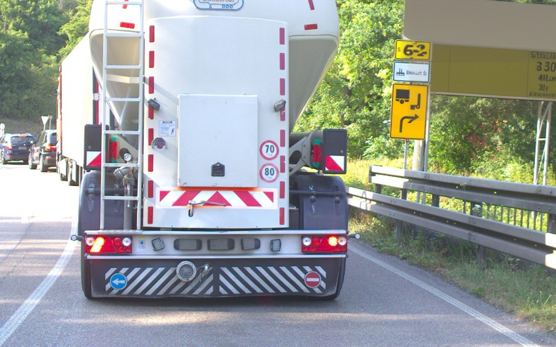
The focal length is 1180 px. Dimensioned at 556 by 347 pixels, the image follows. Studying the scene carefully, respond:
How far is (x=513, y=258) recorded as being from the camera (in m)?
13.4

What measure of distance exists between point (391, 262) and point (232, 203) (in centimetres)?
499

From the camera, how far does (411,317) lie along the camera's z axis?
34.6ft

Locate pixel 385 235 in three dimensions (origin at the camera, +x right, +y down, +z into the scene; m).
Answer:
(1.64, 0.94, 17.95)

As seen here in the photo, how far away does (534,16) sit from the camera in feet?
70.6

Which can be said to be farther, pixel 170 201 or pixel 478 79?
pixel 478 79

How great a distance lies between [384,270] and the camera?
564 inches

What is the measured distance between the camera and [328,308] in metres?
11.1

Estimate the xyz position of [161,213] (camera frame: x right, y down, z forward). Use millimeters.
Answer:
(-1063, 366, 10751)

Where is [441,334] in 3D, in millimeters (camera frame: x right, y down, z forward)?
(1344, 1316, 9678)

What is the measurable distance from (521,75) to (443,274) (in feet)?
28.4

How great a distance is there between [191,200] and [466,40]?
11.8m

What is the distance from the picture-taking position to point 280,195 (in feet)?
35.4

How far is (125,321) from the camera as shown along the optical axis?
407 inches

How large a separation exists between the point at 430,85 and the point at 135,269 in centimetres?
951

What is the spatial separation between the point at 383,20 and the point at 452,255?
16314mm

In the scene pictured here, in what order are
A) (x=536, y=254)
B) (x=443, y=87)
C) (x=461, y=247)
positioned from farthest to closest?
1. (x=443, y=87)
2. (x=461, y=247)
3. (x=536, y=254)

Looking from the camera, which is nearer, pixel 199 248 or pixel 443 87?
pixel 199 248

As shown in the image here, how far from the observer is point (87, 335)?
9.25 metres

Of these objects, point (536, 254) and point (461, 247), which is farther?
point (461, 247)

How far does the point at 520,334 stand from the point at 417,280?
3546 mm

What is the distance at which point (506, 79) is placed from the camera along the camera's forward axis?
845 inches

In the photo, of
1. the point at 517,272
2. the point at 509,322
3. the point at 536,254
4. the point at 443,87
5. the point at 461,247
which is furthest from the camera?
the point at 443,87
